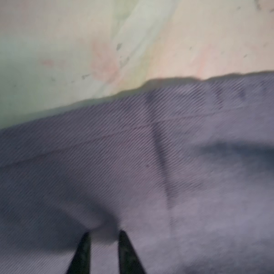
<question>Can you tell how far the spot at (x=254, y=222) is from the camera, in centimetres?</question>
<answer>It's about 12.6 centimetres away.</answer>
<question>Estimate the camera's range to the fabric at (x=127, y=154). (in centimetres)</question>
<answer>Close to 8.9 centimetres.</answer>
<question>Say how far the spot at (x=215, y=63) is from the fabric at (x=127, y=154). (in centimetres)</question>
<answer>Somewhere around 6.9 centimetres.</answer>
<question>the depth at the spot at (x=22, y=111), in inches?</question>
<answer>2.6 inches.</answer>
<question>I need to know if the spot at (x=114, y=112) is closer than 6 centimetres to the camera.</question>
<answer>No</answer>
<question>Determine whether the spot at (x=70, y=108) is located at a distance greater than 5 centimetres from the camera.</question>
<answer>Yes</answer>
